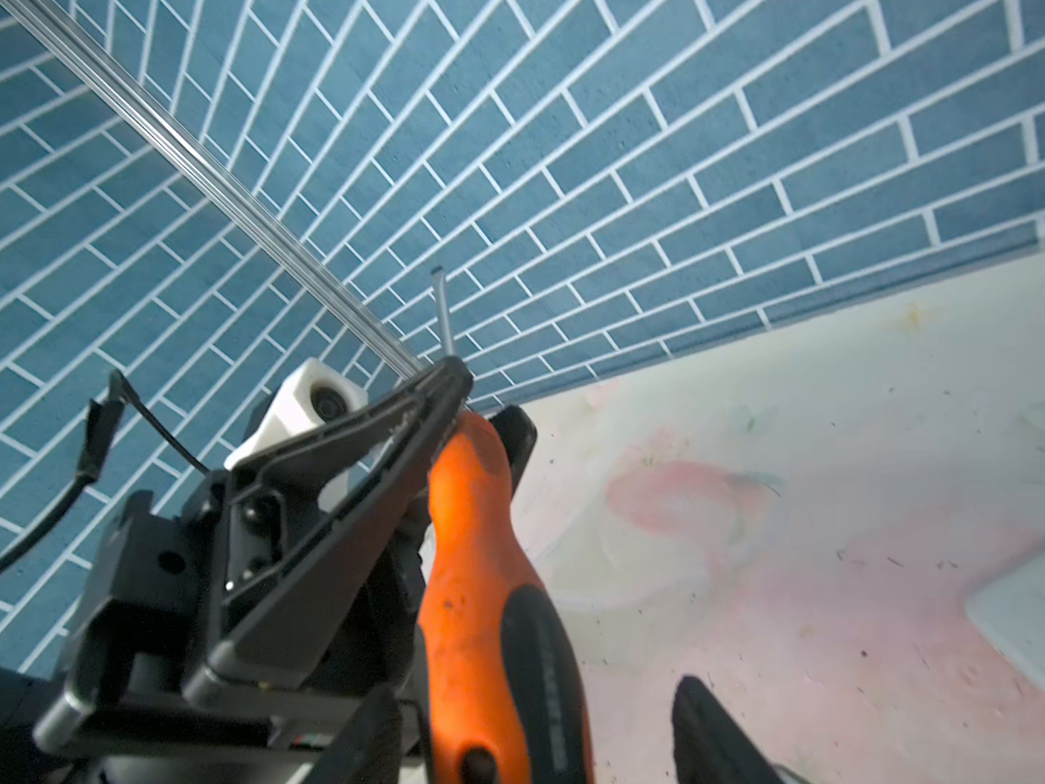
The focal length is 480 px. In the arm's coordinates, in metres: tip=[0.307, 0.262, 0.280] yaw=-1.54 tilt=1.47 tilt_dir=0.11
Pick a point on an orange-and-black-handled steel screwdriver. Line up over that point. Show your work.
Orange-and-black-handled steel screwdriver: at (475, 574)
Where the gripper would land: (523, 705)
Error right in the image ~ 0.004 m
Error up in the image ~ 0.014 m
Image right, in the arm's axes = (cos(yaw), sin(yaw)) = (cos(-1.54), sin(-1.54)) = (0.031, -1.000)
Image up, in the arm's axes = (-sin(yaw), cos(yaw)) = (1.000, 0.031)
Move = error right * image right + error up * image up = 0.004 * (0.031, -1.000) + 0.014 * (1.000, 0.031) = (0.014, -0.004) m
Target = tip + move = (0.307, 0.262) + (0.014, -0.004) = (0.321, 0.258) m
Distance to move = sqrt(0.014**2 + (-0.004)**2) = 0.015 m
Lined up before the move (within 0.02 m)? 0.015 < 0.02, so yes
